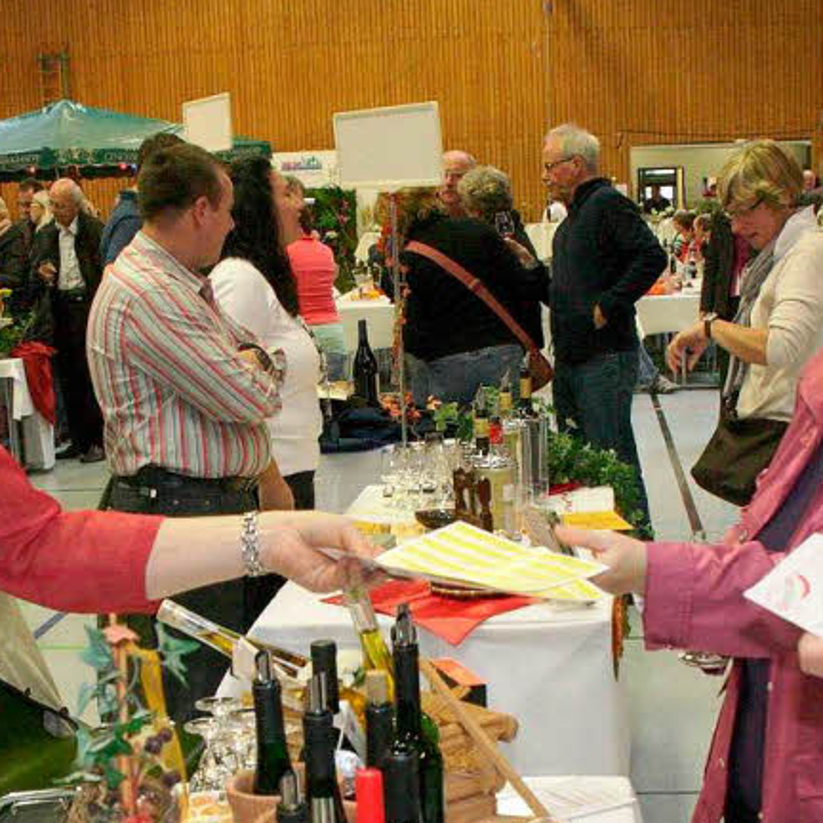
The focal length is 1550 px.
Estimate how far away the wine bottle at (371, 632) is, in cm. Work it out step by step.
Endpoints: (357, 586), (381, 678)
Real size: about 12.7 cm
Apparent size = sqrt((381 - 357)^2 + (678 - 586)^2) = 95 px
Depth = focal length * real size / apparent size = 1550 * 12.7 / 95 = 207.2 cm
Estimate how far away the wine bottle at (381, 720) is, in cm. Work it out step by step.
Endpoints: (377, 672), (381, 768)
Real size: about 10.0 cm
Apparent size = sqrt((381 - 377)^2 + (768 - 672)^2) = 96 px
Depth = focal length * real size / apparent size = 1550 * 10.0 / 96 = 161.5 cm
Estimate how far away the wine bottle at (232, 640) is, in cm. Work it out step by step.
Endpoints: (157, 612), (306, 676)
Real size: about 23.2 cm
Apparent size = sqrt((306 - 157)^2 + (676 - 612)^2) = 162 px
Depth = focal length * real size / apparent size = 1550 * 23.2 / 162 = 222.0 cm
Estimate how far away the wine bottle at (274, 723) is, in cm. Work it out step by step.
Endpoints: (267, 652), (270, 796)
Real size: about 16.6 cm
Apparent size = sqrt((270 - 267)^2 + (796 - 652)^2) = 144 px
Depth = focal length * real size / apparent size = 1550 * 16.6 / 144 = 178.7 cm
